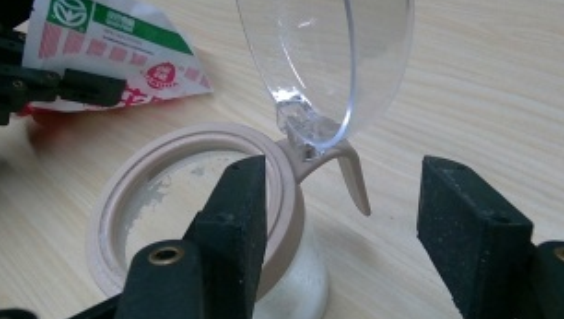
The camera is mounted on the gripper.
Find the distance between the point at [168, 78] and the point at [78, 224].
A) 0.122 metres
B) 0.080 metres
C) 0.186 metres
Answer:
A
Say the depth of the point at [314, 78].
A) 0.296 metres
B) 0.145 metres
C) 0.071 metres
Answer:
B
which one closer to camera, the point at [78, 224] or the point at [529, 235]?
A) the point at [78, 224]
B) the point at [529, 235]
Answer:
B
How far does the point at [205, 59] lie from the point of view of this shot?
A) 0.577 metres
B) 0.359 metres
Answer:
B
